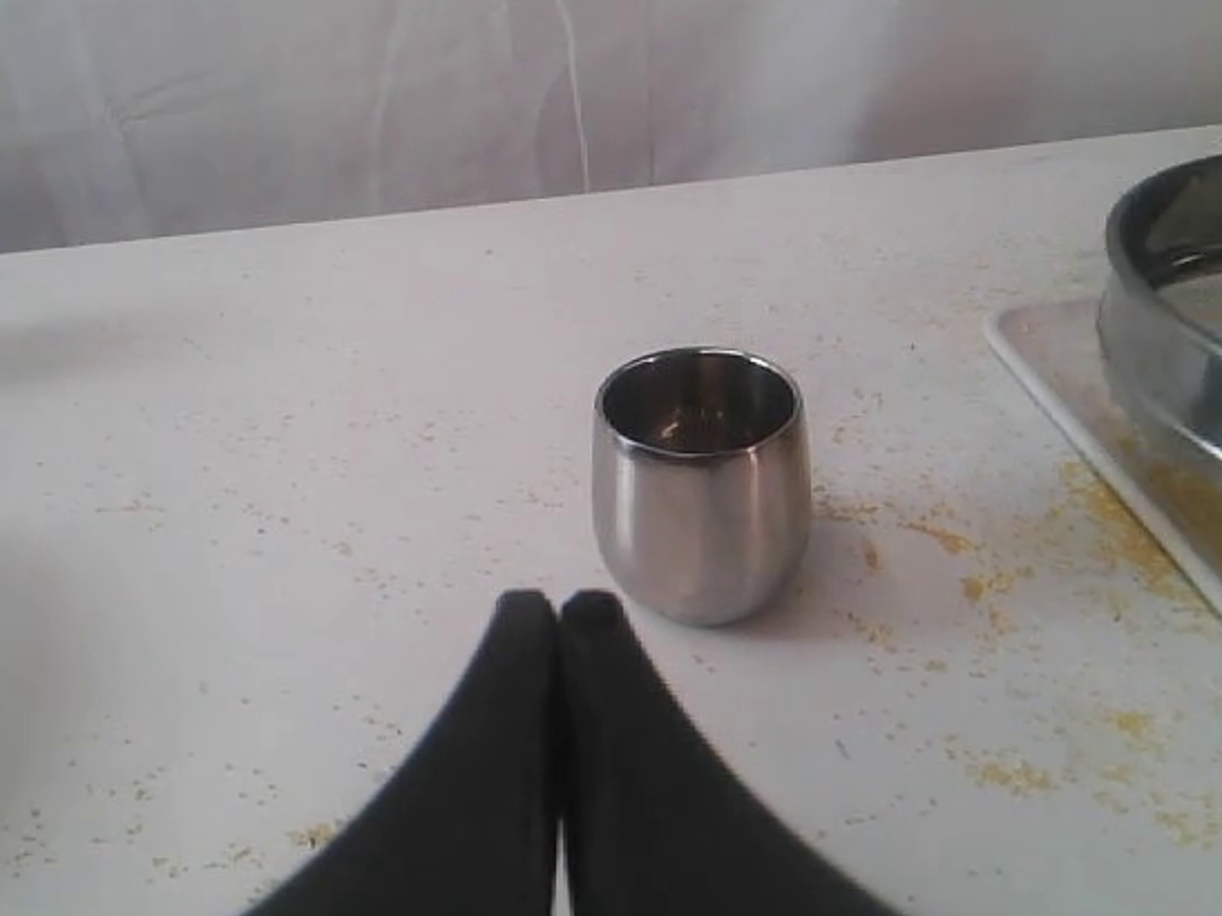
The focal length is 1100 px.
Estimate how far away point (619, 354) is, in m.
0.53
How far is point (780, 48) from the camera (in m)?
0.75
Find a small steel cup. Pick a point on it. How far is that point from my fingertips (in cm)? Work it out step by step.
Where the fingertips would meet: at (557, 670), depth ≈ 12.0 cm
Small steel cup: at (695, 416), depth ≈ 39.0 cm
Forward = object depth − fingertip depth = 39.0 − 12.0 = 27.0 cm
Right of the fingertips ≈ 5.3 cm
Down from the fingertips ≈ -1.8 cm
Total distance = √(forward² + right² + down²) = √(27.0² + 5.3² + (-1.8)²) = 27.6 cm
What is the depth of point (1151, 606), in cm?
36.5
